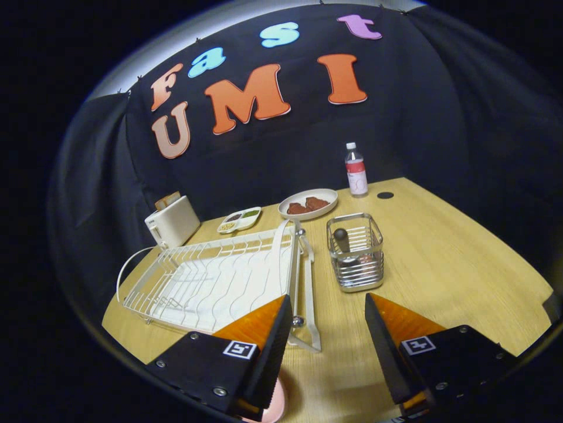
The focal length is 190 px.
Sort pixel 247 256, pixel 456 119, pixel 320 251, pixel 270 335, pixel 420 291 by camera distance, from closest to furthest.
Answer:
pixel 270 335
pixel 420 291
pixel 320 251
pixel 247 256
pixel 456 119

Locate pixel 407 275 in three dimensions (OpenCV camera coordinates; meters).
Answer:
(0.183, 0.110, 0.226)

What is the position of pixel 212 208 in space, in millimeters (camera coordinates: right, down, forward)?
(-355, -21, 930)

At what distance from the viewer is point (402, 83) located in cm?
48.7

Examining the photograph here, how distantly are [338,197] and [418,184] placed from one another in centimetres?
40.5

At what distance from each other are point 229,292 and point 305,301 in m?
0.149

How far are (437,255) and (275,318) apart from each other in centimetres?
28.7

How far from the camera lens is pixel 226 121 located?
0.723 m

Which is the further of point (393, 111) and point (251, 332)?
point (393, 111)

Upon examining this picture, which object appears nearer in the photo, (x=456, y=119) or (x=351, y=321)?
(x=351, y=321)

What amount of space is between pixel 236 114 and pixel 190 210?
48.5 centimetres

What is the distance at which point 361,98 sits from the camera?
57.2 centimetres

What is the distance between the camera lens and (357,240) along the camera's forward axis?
0.313m

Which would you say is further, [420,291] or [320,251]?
[320,251]

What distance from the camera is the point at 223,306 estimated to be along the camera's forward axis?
0.293 m

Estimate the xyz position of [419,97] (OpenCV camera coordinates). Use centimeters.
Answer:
(51.5, -55.9, 49.2)

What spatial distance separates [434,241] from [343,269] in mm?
201

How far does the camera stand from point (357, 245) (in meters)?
0.310

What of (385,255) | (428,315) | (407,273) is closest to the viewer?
(428,315)

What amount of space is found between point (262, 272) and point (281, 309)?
23.9 cm

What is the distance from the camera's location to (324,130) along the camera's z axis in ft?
2.192

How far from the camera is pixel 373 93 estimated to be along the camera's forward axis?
54.9 cm

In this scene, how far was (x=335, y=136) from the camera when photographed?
0.670 meters
